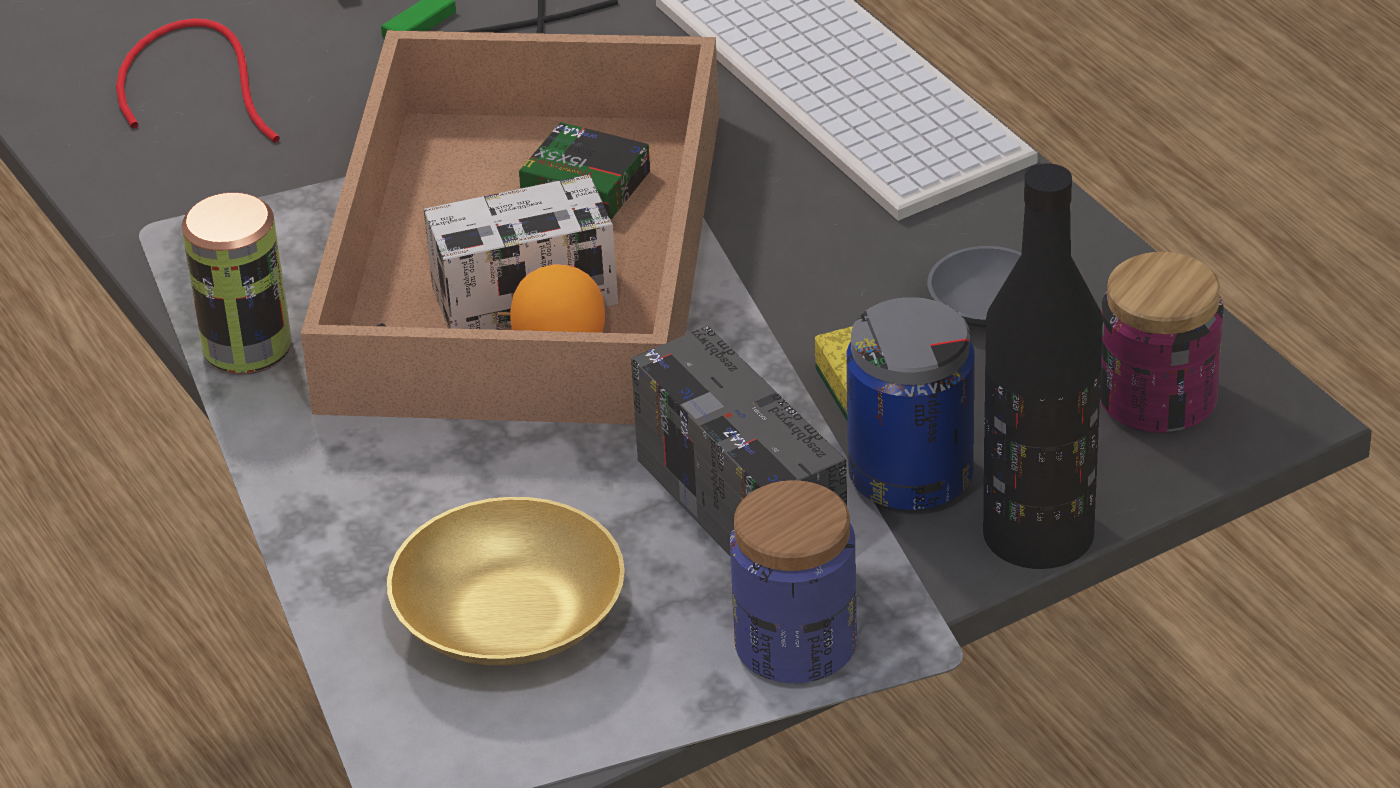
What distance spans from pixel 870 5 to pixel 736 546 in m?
2.355

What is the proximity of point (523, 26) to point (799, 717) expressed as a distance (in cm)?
81.5

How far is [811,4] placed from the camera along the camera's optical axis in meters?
2.927

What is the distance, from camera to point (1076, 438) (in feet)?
7.724

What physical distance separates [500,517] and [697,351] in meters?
0.177

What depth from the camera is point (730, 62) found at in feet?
9.442

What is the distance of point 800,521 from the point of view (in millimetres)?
2292

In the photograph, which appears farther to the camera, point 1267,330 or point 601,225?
point 1267,330

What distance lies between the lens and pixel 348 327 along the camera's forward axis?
2.530 meters

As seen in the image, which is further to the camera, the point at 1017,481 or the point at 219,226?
the point at 219,226

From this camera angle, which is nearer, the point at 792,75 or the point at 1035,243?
the point at 1035,243

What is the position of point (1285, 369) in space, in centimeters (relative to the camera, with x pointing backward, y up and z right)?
(-257.2, 1.8, 42.1)

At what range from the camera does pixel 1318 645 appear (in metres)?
3.643

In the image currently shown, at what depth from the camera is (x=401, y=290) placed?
8.784ft

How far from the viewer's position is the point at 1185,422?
8.248ft

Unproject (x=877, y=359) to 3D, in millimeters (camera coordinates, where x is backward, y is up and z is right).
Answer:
(-2396, 23, 119)

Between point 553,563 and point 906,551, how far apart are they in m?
0.241
